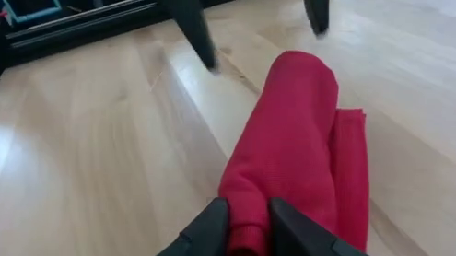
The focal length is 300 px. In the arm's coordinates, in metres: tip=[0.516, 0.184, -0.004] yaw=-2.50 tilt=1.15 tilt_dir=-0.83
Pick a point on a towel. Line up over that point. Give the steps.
Towel: at (298, 161)
Spot straight below the gripper: (251, 207)
Gap right in the image: about 0.020 m
Gap up in the image: about 0.016 m
Image right, in the arm's axes = (cos(yaw), sin(yaw)) = (cos(-2.50), sin(-2.50)) = (-0.801, -0.598)
Image up, in the arm's axes = (-sin(yaw), cos(yaw)) = (0.598, -0.801)
Move = gap right * image right + gap up * image up = 0.020 * (-0.801, -0.598) + 0.016 * (0.598, -0.801) = (-0.006, -0.025) m
New position = tip + move = (0.516, 0.184) + (-0.006, -0.025) = (0.510, 0.159) m
Distance to move = sqrt((-0.006)^2 + (-0.025)^2) = 0.026 m
Lined up before moving (within 0.02 m)? 0.026 >= 0.02, so no
